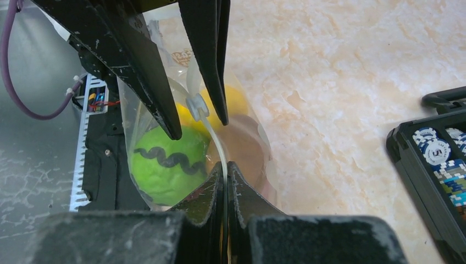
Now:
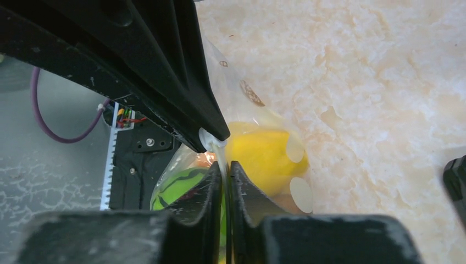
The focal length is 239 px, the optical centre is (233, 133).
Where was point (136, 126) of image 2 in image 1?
[110, 110]
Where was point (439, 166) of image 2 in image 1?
[382, 137]
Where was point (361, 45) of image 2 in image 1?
[317, 41]
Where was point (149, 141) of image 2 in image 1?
[125, 123]
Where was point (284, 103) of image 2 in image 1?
[254, 88]
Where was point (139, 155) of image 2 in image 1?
[114, 138]
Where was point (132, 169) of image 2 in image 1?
[107, 151]
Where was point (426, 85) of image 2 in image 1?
[370, 74]
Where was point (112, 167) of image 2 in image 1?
[84, 150]
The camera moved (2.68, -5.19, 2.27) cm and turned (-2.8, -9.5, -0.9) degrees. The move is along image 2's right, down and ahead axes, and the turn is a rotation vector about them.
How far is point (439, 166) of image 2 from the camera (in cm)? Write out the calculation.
In image 1: (382, 137)
Lens distortion: small
With the camera's turn undone = (382, 137) rotated by (2.8, 9.5, 0.9) degrees = (444, 128)
Parallax in y = 128 - 166 = -38 px
Pixels from centre = 128 - 133 = -5 px
Depth = (focal length * move down - pixels from centre * move ahead) / parallax = (239 * (-5.19) - (-5) * 2.27) / (-38) = (-1240.41 - (-11.35)) / (-38) = -1229.06 / (-38) = 32.3 cm
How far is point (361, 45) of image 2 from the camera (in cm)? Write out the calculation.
In image 1: (317, 41)
Lens distortion: small
With the camera's turn undone = (317, 41) rotated by (2.8, 9.5, 0.9) degrees = (369, 21)
Parallax in y = 21 - 45 = -24 px
Pixels from centre = 21 - 133 = -112 px
Depth = (focal length * move down - pixels from centre * move ahead) / parallax = (239 * (-5.19) - (-112) * 2.27) / (-24) = (-1240.41 - (-254.24)) / (-24) = -986.17 / (-24) = 41.1 cm
